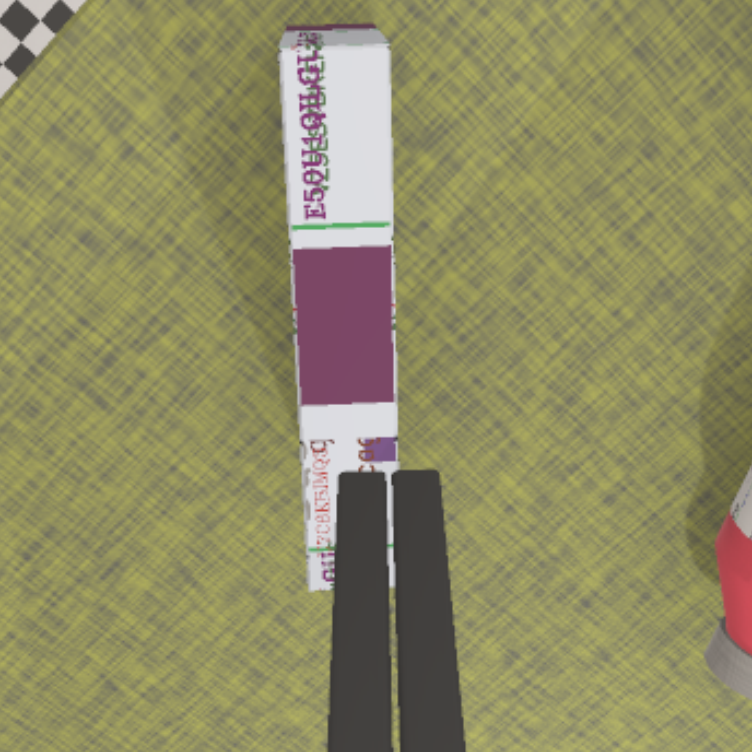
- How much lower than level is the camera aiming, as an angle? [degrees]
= 68
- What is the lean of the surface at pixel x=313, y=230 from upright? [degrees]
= 90
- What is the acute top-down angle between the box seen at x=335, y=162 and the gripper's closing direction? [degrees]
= 90
